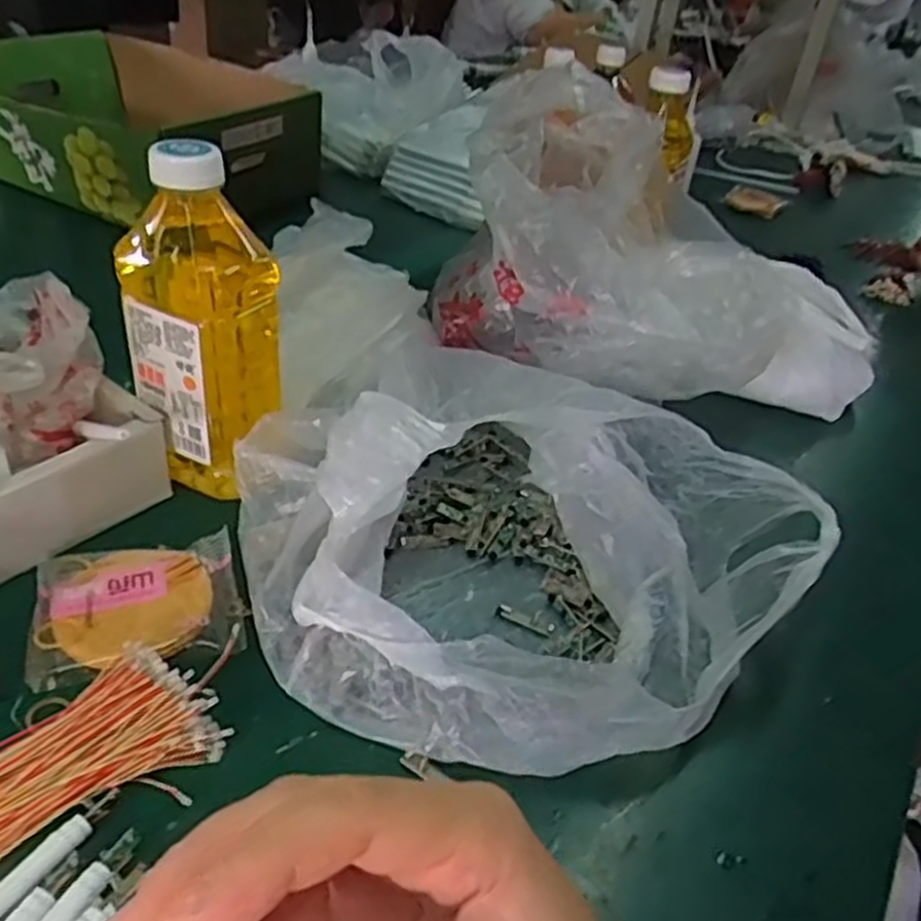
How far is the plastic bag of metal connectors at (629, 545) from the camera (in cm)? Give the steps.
Edges: (238, 542), (839, 542)
Physical size ≈ 35.8 cm
Size in the image = 839 - 238 = 601 px
Focal length ≈ 810 px
Distance = focal length × physical size / size in the image = 810 × 35.8 / 601 = 48.2 cm
